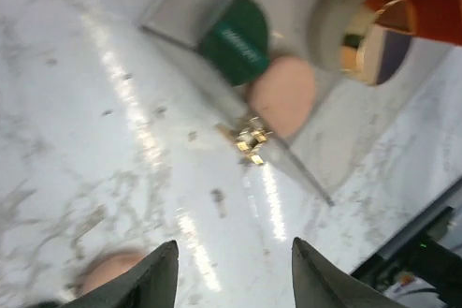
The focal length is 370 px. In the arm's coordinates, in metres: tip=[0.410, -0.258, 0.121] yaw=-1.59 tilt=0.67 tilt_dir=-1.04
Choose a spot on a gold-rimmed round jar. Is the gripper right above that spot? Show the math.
Gold-rimmed round jar: pixel (362, 32)
Spot straight below the gripper: (135, 154)
Gap right in the image ≈ 0.139 m
Gap up in the image ≈ 0.065 m
Image right, in the arm's axes = (cos(yaw), sin(yaw)) = (cos(-1.59), sin(-1.59)) = (-0.019, -1.000)
Image up, in the arm's axes = (-sin(yaw), cos(yaw)) = (1.000, -0.019)
Move = gap right × image right + gap up × image up = 0.139 × (-0.019, -1.000) + 0.065 × (1.000, -0.019) = (0.062, -0.140) m
Goal = tip + move = (0.410, -0.258) + (0.062, -0.140) = (0.472, -0.398) m
Length of the move = √(0.062² + (-0.140)²) = 0.153 m
Lined up (within 0.02 m)? 0.153 ≥ 0.02, so no
